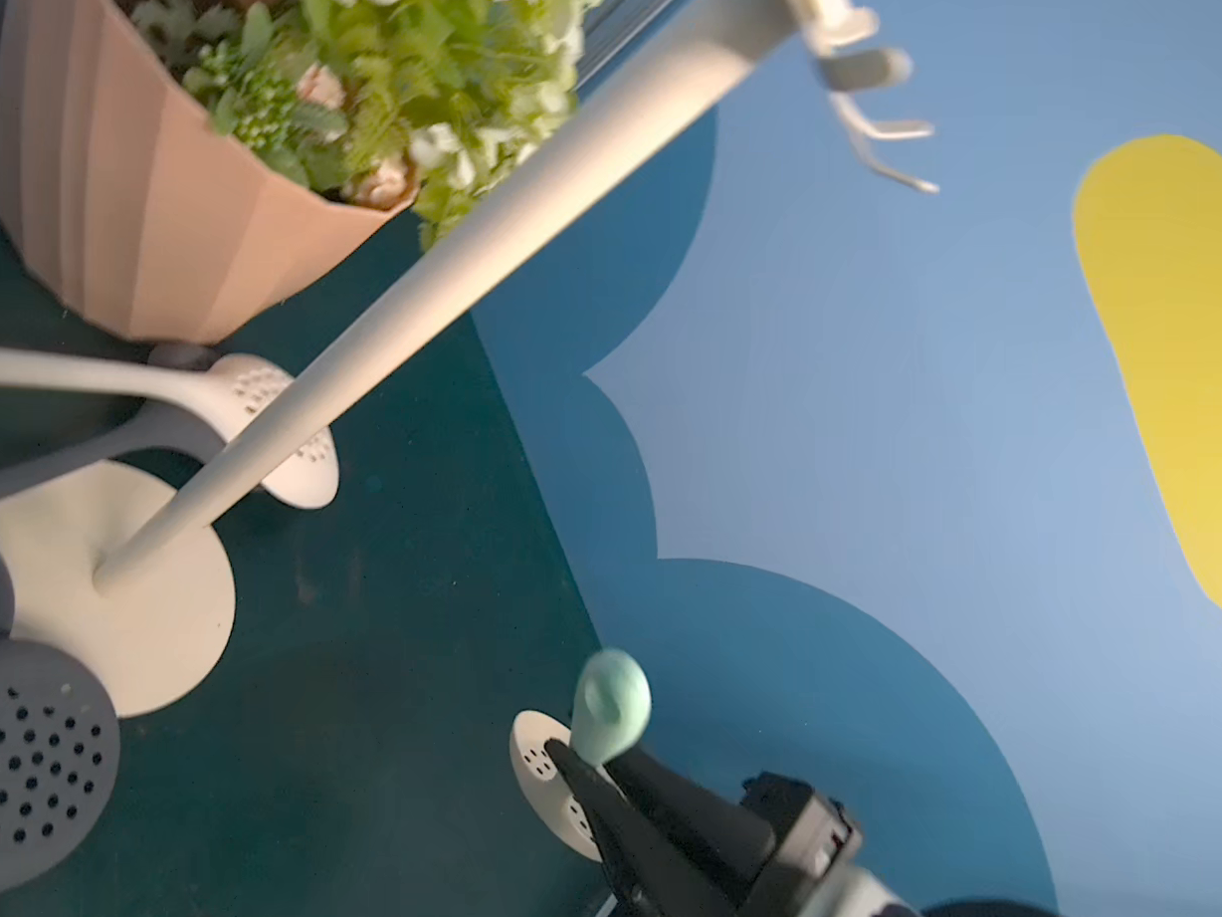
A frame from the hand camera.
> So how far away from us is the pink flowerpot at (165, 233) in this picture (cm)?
33
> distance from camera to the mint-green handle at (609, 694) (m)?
0.23
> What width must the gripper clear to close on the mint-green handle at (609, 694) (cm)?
3
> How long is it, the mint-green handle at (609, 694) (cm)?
4
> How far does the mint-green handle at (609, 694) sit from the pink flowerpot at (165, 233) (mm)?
305
